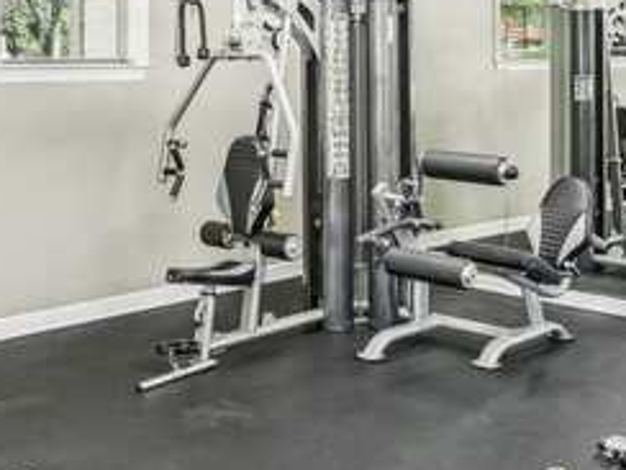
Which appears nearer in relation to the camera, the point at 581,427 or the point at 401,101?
the point at 581,427

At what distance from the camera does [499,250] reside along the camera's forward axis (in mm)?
4558

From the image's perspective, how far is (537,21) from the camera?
581 centimetres

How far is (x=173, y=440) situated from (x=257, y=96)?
8.98ft

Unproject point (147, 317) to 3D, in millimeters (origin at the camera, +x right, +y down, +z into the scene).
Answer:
(-844, 410, 5275)

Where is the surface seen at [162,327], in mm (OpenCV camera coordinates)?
(-736, 445, 5077)

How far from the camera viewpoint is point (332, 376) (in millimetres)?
4308

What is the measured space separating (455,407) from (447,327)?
3.36 feet

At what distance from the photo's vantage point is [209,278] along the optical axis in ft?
14.2

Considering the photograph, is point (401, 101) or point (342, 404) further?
point (401, 101)

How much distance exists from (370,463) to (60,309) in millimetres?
2290

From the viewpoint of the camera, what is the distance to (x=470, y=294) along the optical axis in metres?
5.79

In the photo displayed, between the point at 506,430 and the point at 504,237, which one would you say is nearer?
the point at 506,430

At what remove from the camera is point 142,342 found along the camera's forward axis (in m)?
4.81

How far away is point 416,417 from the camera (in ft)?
12.5

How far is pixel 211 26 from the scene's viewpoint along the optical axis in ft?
18.6

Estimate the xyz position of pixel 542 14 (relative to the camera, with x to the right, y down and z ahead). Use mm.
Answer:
(1324, -1270, 5736)

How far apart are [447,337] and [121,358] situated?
1514mm

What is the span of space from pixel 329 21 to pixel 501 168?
3.64 feet

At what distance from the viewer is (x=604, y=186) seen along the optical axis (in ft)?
18.2

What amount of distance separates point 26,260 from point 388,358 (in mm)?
1832
